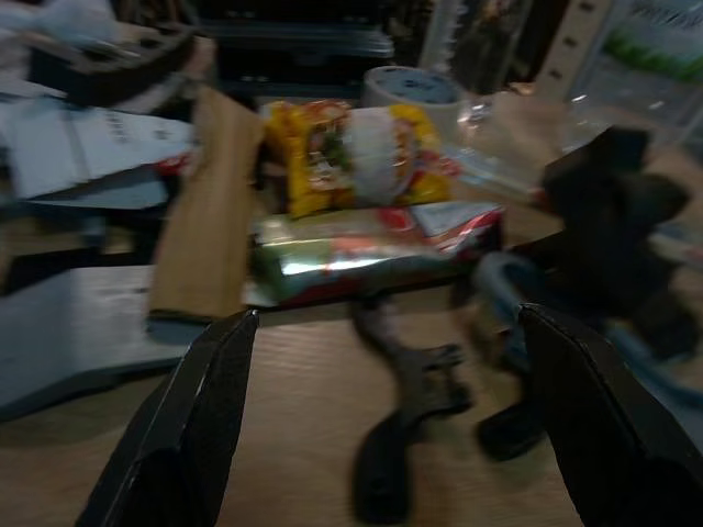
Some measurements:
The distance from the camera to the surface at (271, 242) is 22 cm.
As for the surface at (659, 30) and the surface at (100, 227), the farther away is the surface at (659, 30).
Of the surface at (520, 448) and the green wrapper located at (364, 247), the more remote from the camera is the green wrapper located at (364, 247).
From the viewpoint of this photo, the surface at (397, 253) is 23 cm away.
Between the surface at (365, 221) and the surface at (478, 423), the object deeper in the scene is the surface at (365, 221).
